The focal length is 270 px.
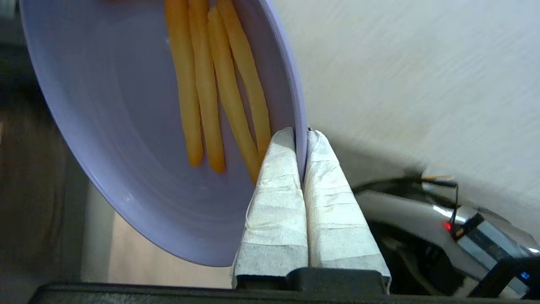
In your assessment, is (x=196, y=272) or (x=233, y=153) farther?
(x=196, y=272)

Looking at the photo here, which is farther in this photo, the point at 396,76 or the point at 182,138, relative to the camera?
the point at 396,76

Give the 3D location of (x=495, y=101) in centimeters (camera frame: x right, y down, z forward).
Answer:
(19.6, -4.3, 23.5)

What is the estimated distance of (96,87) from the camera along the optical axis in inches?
7.40

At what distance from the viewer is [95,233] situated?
398 mm

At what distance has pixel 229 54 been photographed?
150mm

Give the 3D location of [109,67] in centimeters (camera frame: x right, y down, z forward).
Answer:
(-11.0, -5.7, 18.4)

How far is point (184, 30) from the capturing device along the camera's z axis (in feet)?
0.50

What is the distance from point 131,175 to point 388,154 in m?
0.23

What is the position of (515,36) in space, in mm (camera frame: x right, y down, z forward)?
(205, -95, 224)

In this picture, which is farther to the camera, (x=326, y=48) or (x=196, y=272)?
(x=196, y=272)

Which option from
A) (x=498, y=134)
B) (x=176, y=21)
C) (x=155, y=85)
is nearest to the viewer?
(x=176, y=21)

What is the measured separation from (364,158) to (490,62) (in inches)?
5.27

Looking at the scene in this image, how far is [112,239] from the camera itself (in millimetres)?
390

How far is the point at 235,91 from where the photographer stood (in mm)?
153

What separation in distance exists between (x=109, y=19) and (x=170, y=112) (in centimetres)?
6.8

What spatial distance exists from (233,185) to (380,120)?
16.4 centimetres

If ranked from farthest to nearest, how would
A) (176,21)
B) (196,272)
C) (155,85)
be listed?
(196,272)
(155,85)
(176,21)

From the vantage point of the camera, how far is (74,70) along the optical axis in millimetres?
183

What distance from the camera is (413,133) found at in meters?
0.26

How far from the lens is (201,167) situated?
18.8cm

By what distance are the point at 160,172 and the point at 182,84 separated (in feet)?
0.23

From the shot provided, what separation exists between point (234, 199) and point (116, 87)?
11.3 cm
